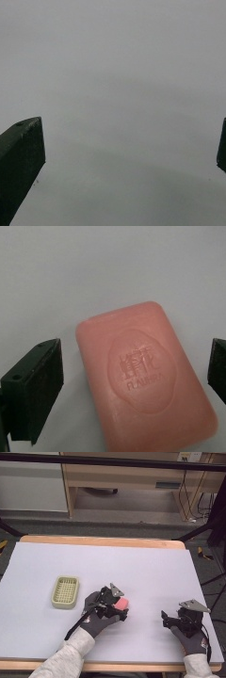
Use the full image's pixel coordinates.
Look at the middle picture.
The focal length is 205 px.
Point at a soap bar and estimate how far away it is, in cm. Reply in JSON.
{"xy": [147, 377], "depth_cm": 9.8}
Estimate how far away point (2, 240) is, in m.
0.180
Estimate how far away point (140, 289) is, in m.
0.154
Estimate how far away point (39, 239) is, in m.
0.179
